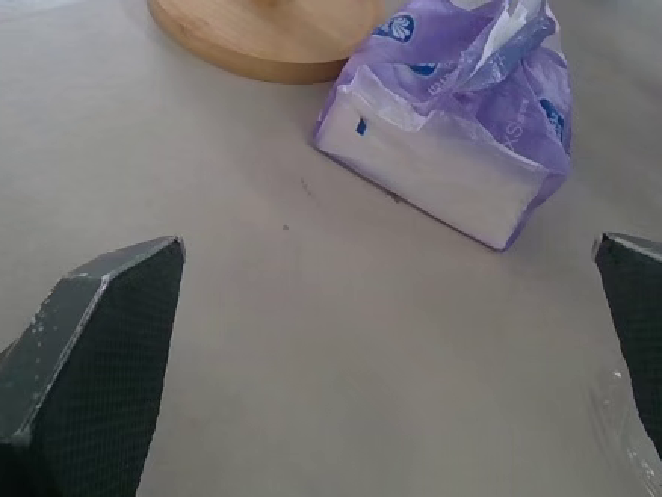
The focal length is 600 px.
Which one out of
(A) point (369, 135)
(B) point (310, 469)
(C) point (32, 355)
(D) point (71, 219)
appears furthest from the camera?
(A) point (369, 135)

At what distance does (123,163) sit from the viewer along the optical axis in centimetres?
22.5

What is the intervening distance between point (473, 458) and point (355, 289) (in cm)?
6.8

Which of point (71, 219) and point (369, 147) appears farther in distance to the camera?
point (369, 147)

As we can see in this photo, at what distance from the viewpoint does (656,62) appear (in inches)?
15.14

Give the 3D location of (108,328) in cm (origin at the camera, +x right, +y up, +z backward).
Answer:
(-2.7, -1.0, -7.2)

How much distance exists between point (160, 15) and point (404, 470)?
0.23 m

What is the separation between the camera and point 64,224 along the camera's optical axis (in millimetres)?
199

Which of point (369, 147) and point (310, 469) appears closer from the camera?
point (310, 469)

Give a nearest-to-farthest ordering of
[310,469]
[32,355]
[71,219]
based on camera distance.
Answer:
1. [32,355]
2. [310,469]
3. [71,219]

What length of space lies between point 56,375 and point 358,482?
0.409ft

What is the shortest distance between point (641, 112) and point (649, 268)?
0.985 feet

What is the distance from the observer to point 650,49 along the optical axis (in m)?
0.40

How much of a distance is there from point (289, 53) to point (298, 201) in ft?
0.27

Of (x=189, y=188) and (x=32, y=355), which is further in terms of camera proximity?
(x=189, y=188)

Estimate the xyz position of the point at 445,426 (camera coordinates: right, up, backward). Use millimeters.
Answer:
(35, -55, -187)

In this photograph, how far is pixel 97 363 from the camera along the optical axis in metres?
0.07

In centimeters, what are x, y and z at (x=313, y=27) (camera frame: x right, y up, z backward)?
(-0.9, 11.1, -29.3)

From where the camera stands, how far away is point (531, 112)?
9.15 inches

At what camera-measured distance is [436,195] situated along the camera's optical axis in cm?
24.1

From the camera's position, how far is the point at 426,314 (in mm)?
215

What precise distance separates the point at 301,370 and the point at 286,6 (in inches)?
7.76

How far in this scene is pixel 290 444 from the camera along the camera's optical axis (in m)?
0.17
